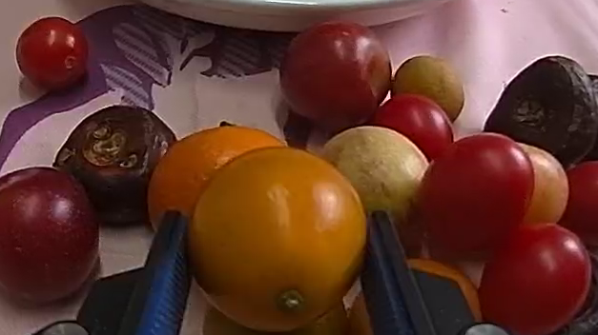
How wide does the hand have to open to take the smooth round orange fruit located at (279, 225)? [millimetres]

~33 mm.

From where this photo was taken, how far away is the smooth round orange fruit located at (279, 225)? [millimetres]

~102 mm.

